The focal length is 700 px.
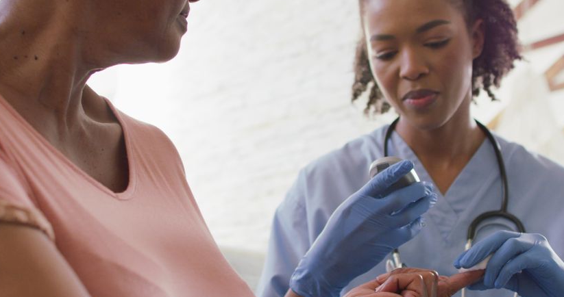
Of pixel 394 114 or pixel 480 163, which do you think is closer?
pixel 480 163

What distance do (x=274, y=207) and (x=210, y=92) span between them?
548 millimetres

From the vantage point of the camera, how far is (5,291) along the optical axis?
1.46ft

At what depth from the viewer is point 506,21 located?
1.36 metres

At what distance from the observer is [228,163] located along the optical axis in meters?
2.69

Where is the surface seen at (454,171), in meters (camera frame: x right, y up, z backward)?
(0.31, -0.04, -1.24)

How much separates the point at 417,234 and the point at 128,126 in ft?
1.73

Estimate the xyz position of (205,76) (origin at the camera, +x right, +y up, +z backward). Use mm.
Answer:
(-297, 280, -2768)

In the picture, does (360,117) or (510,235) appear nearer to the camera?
(510,235)

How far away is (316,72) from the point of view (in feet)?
8.13

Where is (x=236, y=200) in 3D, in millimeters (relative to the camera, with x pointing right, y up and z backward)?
(-172, -197, -2643)

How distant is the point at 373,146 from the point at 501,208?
261 mm

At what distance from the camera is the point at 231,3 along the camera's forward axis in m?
2.73

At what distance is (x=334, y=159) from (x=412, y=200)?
1.02 feet

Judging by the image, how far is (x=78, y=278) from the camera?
1.71 ft

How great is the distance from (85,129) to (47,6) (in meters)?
0.15

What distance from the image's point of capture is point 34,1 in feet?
2.10

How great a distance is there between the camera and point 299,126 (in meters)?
2.50

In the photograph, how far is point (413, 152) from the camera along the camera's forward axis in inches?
49.9

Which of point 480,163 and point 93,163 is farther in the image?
point 480,163

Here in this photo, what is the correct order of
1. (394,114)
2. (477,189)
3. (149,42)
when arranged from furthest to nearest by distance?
(394,114), (477,189), (149,42)

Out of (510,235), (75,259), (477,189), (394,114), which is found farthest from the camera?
(394,114)

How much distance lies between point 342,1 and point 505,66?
1.14m
